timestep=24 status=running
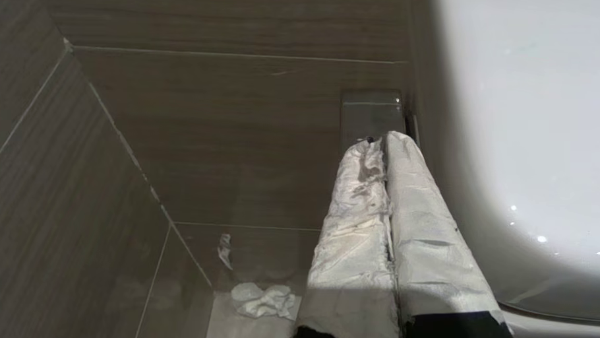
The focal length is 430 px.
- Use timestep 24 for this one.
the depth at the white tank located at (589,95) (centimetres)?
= 12.1
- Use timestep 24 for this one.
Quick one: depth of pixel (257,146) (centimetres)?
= 50.1
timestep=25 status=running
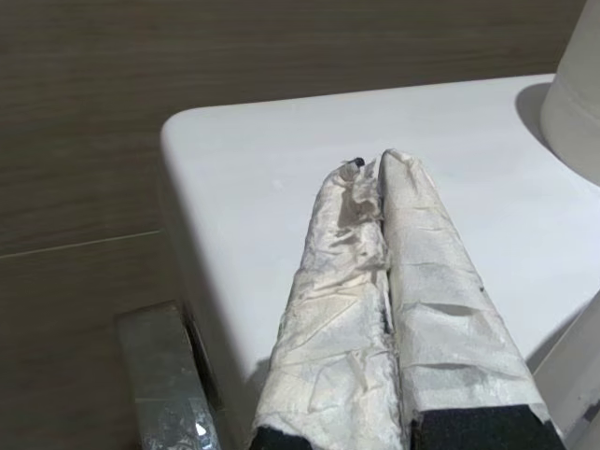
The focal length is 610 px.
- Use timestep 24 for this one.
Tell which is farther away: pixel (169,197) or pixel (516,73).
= pixel (169,197)
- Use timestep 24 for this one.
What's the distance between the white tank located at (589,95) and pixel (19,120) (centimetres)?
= 38.1
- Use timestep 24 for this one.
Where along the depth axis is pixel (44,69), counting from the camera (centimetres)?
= 37.5
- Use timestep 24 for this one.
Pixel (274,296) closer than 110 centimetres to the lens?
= yes
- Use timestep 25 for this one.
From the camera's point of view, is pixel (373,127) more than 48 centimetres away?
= no
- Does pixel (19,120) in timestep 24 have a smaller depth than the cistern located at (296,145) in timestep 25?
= no
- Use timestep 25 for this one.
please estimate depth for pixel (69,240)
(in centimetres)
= 44.5
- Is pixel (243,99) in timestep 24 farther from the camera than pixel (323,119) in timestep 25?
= yes
